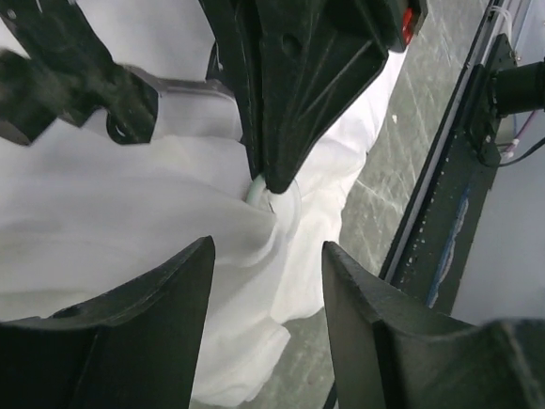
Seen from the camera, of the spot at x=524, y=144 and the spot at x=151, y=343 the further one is the spot at x=524, y=144.
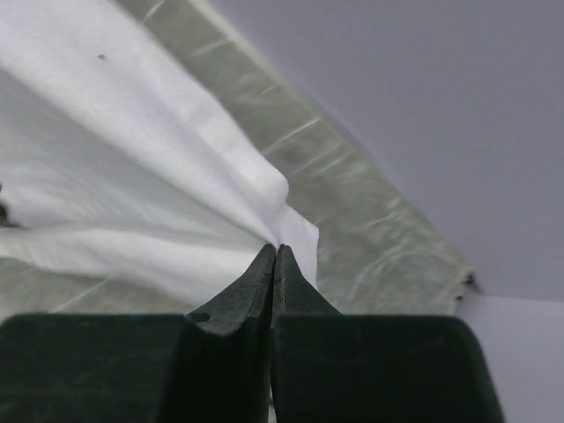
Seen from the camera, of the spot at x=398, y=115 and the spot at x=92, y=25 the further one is the spot at x=398, y=115.
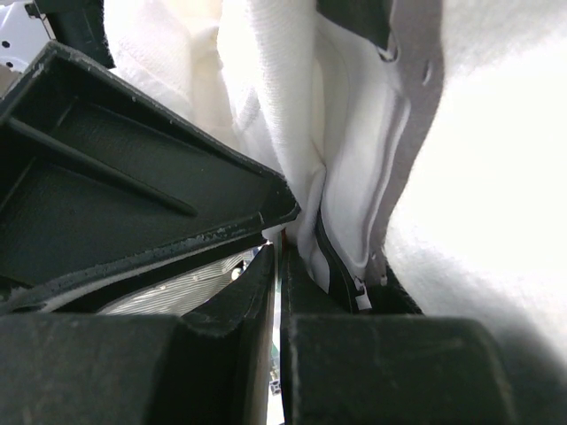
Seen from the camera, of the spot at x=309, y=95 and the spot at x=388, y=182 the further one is the spot at x=309, y=95.
